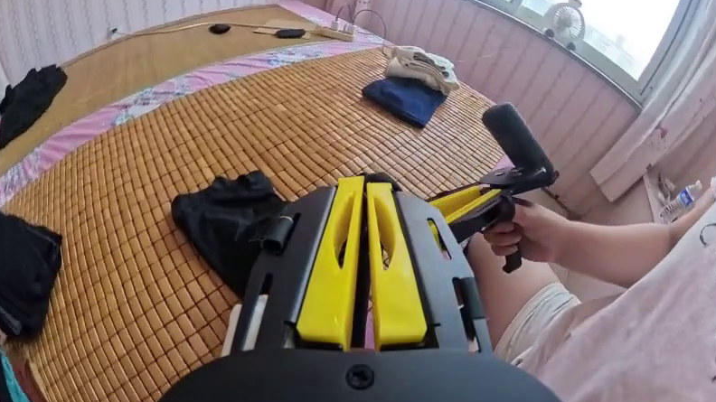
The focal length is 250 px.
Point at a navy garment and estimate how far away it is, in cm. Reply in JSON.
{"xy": [410, 101], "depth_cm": 87.5}
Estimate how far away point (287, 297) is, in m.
0.067
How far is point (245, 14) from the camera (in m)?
1.400
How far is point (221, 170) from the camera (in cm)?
56.1
